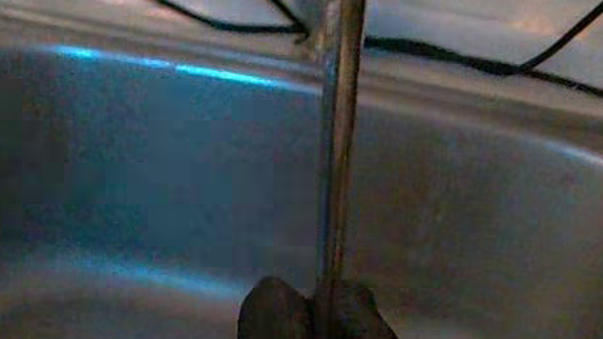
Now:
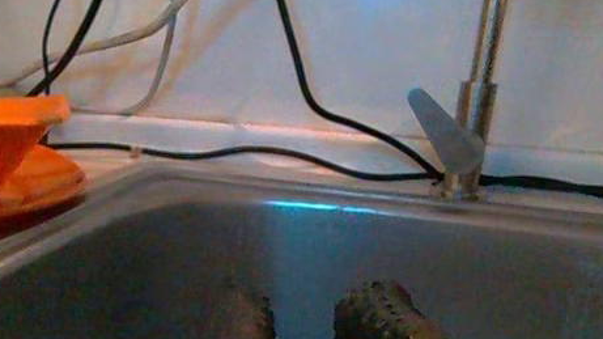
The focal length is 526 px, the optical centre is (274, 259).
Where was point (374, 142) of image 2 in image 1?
out of view
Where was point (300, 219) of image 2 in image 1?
[121, 76]
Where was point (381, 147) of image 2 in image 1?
out of view
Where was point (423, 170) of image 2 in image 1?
[286, 22]
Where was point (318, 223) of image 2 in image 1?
[145, 83]
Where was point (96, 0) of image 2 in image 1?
out of view
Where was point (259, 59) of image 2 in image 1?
out of view
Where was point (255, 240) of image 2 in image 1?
[64, 101]
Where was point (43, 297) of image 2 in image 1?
out of view
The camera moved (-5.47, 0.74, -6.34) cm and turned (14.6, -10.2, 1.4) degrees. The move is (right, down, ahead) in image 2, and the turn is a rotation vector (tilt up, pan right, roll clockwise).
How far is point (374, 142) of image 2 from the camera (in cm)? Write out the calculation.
Same point in image 1: out of view, so can't triangulate
Estimated depth ≈ 46.0 cm
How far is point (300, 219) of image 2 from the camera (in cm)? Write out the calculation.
Same point in image 1: (121, 76)
Lens distortion: small
Without the rotation = (121, 76) rotated by (-14.6, 10.2, -1.4) degrees = (222, 223)
Disparity in x = 222 - 300 = -78 px
Pixels from centre = 222 - 274 = -52 px
Depth = (focal length · move right - pixels from centre · move ahead) / disparity = (526 · (-5.47) - (-52) · (-6.34)) / (-78) = (-2877.22 - 329.68) / (-78) = -3206.9 / (-78) = 41.1 cm
